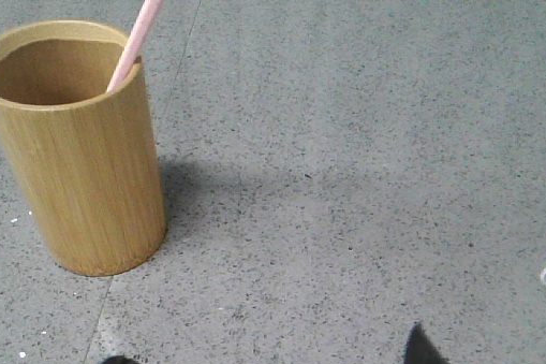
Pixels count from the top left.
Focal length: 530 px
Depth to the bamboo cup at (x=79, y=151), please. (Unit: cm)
About 26.2cm
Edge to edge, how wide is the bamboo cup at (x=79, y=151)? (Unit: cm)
About 7.8cm
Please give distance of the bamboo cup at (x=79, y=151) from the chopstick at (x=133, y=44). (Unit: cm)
About 5.9cm
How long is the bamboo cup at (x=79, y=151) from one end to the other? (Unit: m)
About 0.148m
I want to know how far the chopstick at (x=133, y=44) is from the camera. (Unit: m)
About 0.259m
